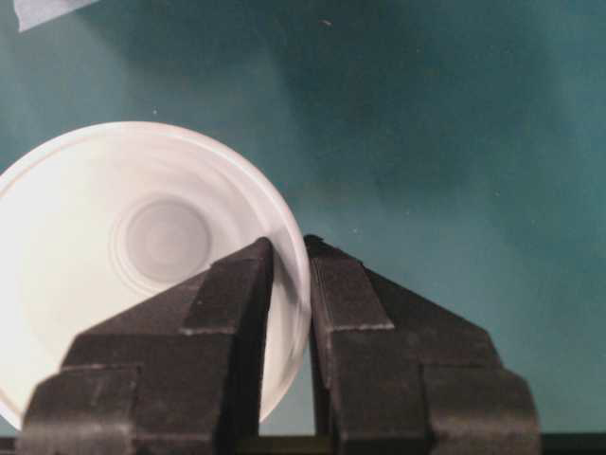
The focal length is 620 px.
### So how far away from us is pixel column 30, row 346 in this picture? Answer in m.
Estimated at 0.163 m.

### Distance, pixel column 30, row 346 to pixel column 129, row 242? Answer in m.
Straight line: 0.038 m.

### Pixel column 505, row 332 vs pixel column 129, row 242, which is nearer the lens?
Closer: pixel column 129, row 242

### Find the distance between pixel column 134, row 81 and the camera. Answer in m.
Somewhere near 0.201 m.

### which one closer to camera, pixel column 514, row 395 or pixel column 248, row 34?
Pixel column 514, row 395 is nearer.

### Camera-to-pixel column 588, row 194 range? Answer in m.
Maybe 0.199 m.

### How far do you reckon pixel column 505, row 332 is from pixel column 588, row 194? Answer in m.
I get 0.052 m.

